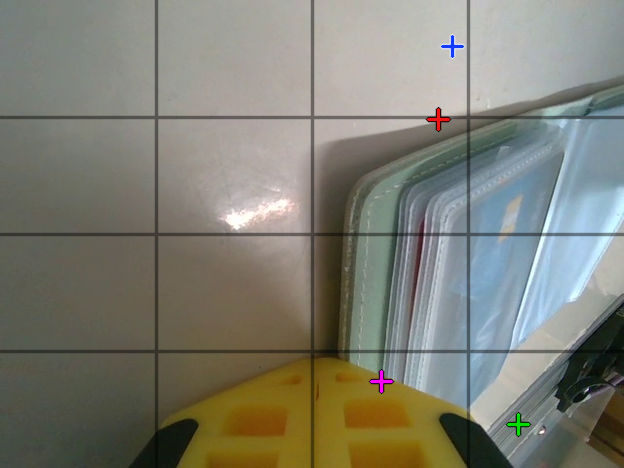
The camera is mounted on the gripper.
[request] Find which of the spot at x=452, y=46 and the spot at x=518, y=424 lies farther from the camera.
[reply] the spot at x=518, y=424
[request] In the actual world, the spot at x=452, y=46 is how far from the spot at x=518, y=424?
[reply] 27.9 cm
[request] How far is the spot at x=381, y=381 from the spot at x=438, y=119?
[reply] 5.6 cm
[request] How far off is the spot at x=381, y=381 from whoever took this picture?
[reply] 7.6 cm
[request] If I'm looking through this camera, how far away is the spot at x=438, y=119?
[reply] 8.2 cm
